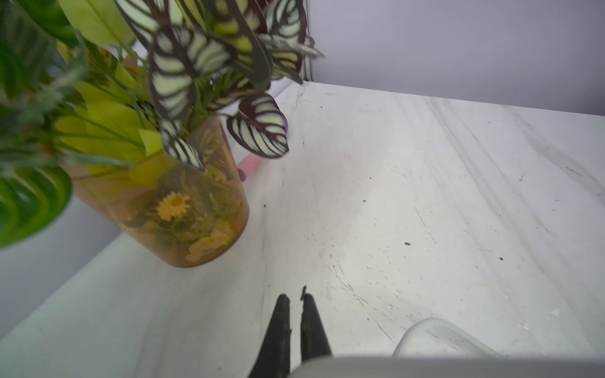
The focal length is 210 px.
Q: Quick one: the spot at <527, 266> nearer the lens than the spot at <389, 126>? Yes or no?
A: yes
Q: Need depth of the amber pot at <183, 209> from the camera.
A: 21.6 centimeters
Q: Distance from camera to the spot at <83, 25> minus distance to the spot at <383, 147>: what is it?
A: -28.0 centimeters
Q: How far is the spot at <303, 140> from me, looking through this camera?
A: 44.2 centimeters
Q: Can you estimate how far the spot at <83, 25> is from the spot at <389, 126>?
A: 44.6 centimeters
